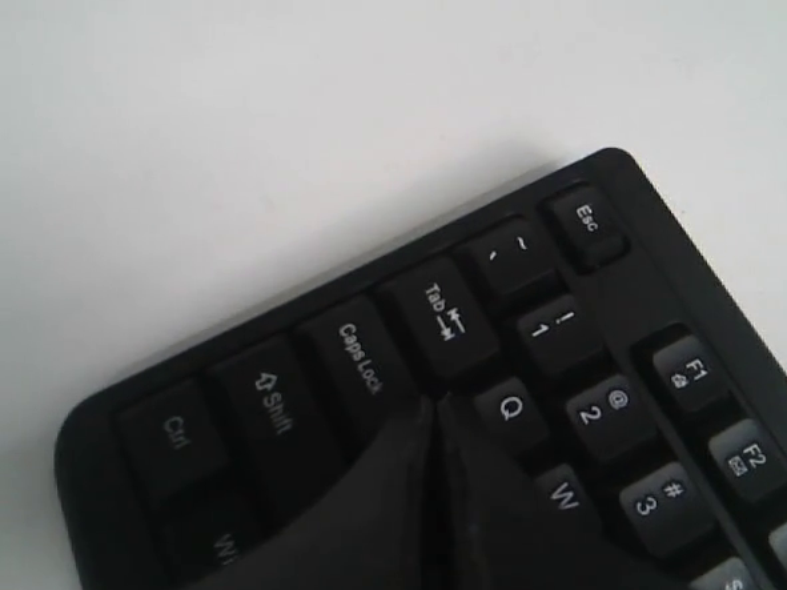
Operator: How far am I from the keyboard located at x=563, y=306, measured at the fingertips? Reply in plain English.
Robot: About 4.4 cm.
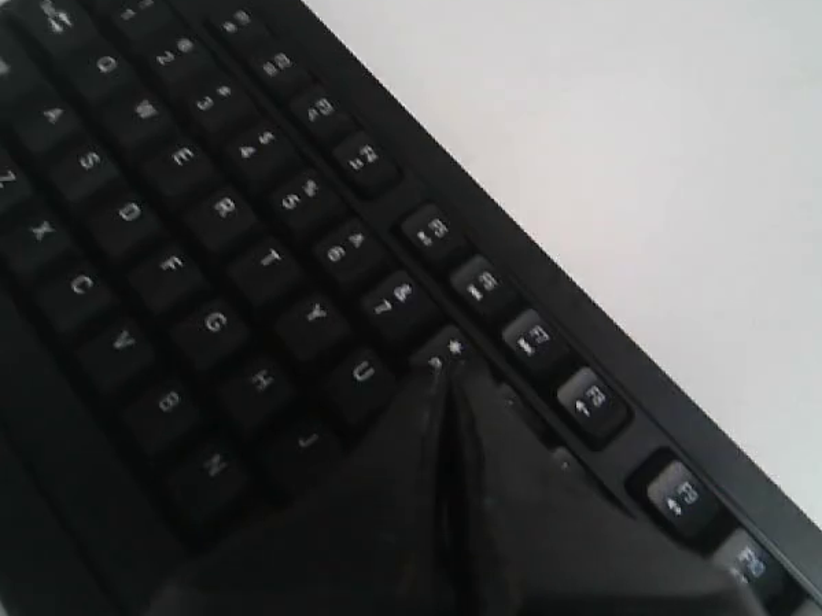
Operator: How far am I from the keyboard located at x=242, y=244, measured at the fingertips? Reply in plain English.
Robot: About 8.0 cm.
